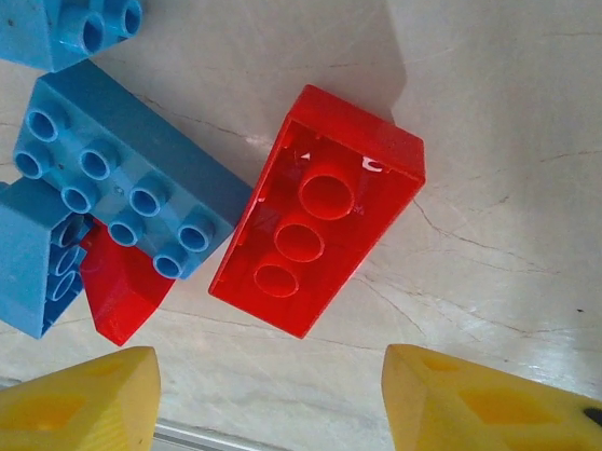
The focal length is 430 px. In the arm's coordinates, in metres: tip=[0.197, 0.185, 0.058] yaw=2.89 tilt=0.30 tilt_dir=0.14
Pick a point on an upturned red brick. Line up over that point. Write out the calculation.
Upturned red brick: at (316, 212)
Spot straight below the gripper: (295, 285)
Offset right in the picture ≈ 0.004 m
Offset up in the picture ≈ 0.025 m
Picture right, in the arm's axes = (cos(yaw), sin(yaw)) = (cos(2.89), sin(2.89)) = (-0.969, 0.249)
Picture up, in the arm's axes = (-sin(yaw), cos(yaw)) = (-0.249, -0.969)
Move = offset right × picture right + offset up × picture up = 0.004 × (-0.969, 0.249) + 0.025 × (-0.249, -0.969) = (-0.010, -0.023) m
Goal = tip + move = (0.197, 0.185) + (-0.010, -0.023) = (0.187, 0.162) m
Length of the move = √((-0.010)² + (-0.023)²) = 0.025 m
Lined up before moving (within 0.02 m)? 0.025 ≥ 0.02, so no
